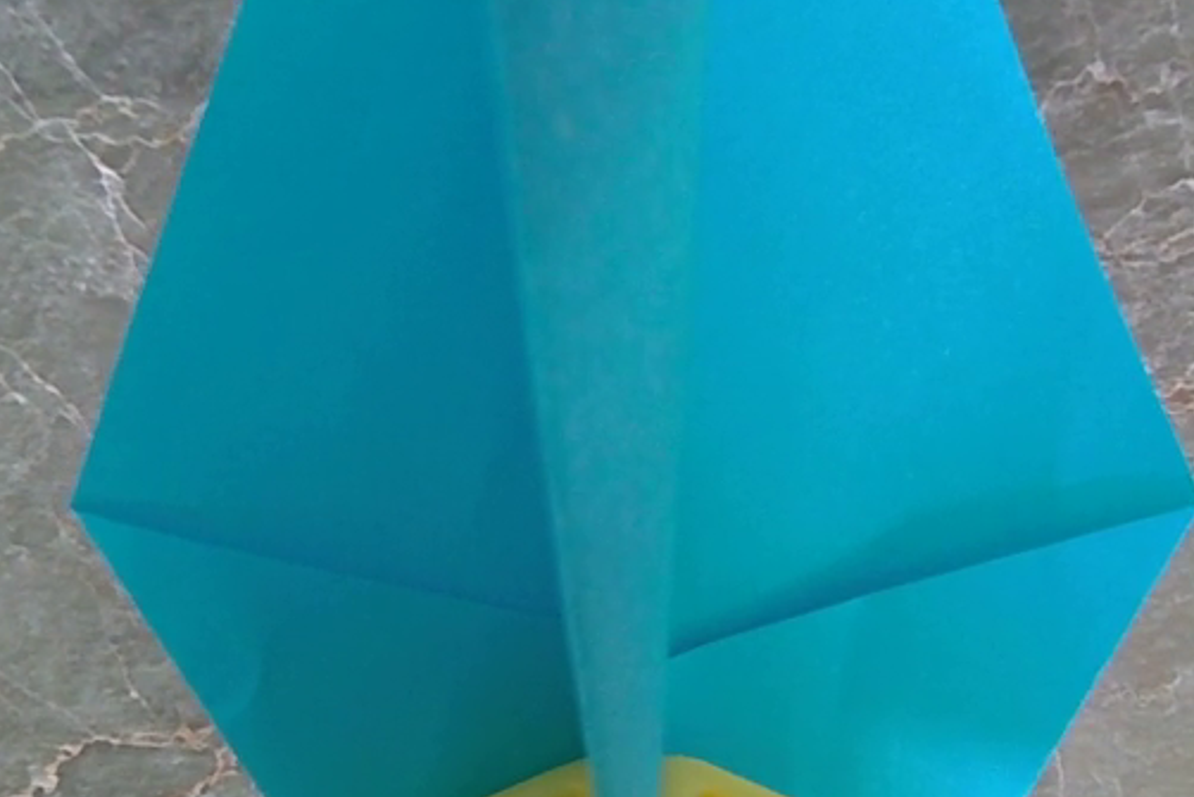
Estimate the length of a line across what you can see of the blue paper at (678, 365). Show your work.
Real size ~ 10.0 cm
Endpoints: (128, 584), (1074, 208)
Size in pixels = sqrt((1074 - 128)**2 + (584 - 208)**2) = 1018 px
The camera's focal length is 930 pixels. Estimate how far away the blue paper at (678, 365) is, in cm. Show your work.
Depth = focal length * real size / size in pixels = 930 * 10.0 / 1018 = 9.1 cm
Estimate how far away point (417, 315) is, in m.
0.088
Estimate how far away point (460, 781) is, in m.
0.096
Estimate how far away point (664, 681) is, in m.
0.093
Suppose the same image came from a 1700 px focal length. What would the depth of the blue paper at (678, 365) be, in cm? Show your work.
Depth = focal length * real size / size in pixels = 1700 * 10.0 / 1018 = 16.7 cm
